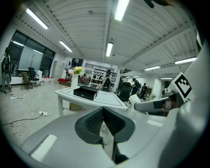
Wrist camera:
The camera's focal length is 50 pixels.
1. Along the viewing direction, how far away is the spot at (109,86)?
2.10 metres
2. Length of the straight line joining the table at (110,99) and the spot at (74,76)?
0.59 metres
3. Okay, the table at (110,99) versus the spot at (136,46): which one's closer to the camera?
the table at (110,99)
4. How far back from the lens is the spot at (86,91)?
0.61 metres
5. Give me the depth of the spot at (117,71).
4.30 metres
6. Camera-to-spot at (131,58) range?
2.65 metres
